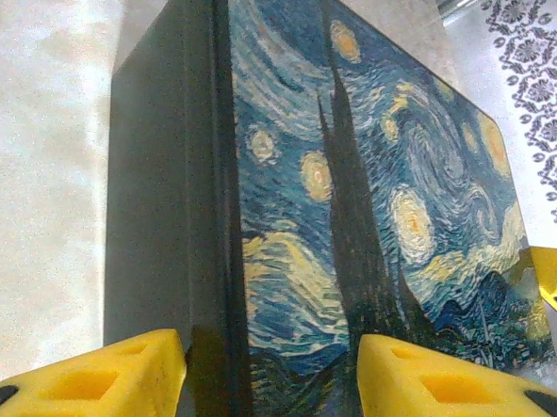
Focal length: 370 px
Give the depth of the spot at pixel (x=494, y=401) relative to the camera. roughly 62 mm
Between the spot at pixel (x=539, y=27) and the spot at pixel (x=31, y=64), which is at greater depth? the spot at pixel (x=539, y=27)
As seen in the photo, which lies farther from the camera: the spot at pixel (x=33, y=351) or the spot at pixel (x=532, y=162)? the spot at pixel (x=532, y=162)
